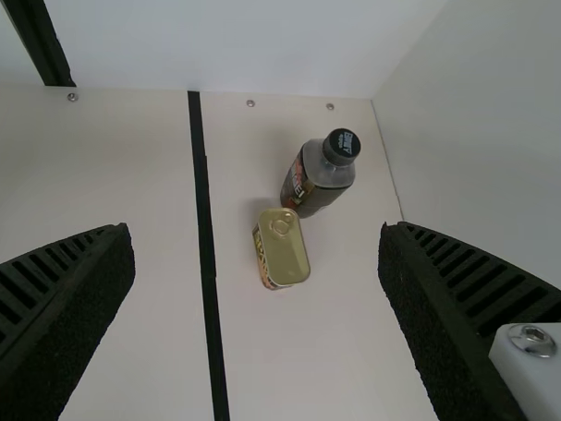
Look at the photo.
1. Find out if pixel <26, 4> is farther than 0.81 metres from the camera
no
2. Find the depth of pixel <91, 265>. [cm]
9.0
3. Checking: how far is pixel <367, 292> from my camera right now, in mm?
519
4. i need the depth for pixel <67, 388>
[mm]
77
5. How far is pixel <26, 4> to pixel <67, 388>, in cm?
47.3
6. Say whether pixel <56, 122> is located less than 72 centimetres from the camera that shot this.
yes
